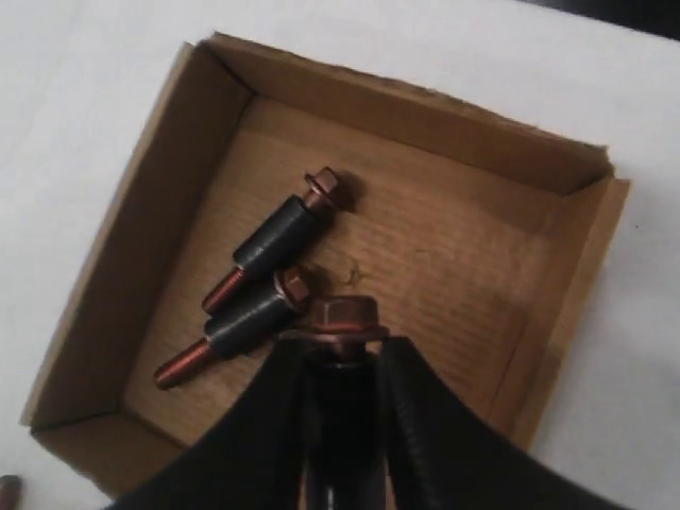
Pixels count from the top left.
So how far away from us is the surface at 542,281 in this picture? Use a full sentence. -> Seen from the camera, the surface at 542,281 lies at a depth of 0.18 meters.
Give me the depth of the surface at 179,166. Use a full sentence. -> The range from the camera to the surface at 179,166 is 0.21 meters.
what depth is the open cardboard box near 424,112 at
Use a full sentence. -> Seen from the camera, the open cardboard box near 424,112 lies at a depth of 0.18 meters.
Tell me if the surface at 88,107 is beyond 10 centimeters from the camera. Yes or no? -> Yes.
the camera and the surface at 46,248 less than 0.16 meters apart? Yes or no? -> No.
